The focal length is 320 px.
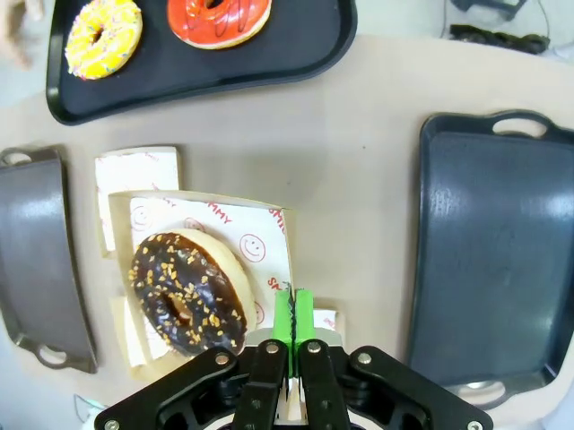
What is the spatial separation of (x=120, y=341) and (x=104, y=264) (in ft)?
0.419

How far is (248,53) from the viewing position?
352 millimetres

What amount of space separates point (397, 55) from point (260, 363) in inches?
14.48

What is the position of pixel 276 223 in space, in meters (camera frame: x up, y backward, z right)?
(-0.001, -0.158, -0.005)

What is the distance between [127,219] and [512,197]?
1.350 feet

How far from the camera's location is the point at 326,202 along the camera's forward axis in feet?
1.236

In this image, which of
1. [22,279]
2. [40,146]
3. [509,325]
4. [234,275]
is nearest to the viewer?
[234,275]

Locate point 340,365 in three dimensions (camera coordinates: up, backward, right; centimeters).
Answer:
(-4.8, -10.1, 1.8)

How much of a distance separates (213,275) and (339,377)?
3.38 inches

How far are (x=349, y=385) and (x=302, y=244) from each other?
29.5cm

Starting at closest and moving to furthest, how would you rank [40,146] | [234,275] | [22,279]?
[234,275], [40,146], [22,279]

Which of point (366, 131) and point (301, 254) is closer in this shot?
point (366, 131)

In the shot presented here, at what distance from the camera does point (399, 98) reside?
1.131 ft

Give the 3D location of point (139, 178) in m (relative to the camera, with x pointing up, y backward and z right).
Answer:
(0.058, -0.398, -0.196)

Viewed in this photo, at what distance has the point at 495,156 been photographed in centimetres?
33.5

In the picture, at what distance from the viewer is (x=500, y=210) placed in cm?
34.5

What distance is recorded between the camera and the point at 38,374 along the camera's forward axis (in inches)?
20.33

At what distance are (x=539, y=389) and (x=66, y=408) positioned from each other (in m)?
0.958

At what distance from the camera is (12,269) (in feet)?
1.537

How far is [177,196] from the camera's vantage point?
0.161 metres

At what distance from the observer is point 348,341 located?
40.5 centimetres

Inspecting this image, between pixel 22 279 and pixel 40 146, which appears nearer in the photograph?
pixel 40 146

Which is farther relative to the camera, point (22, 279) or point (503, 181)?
point (22, 279)
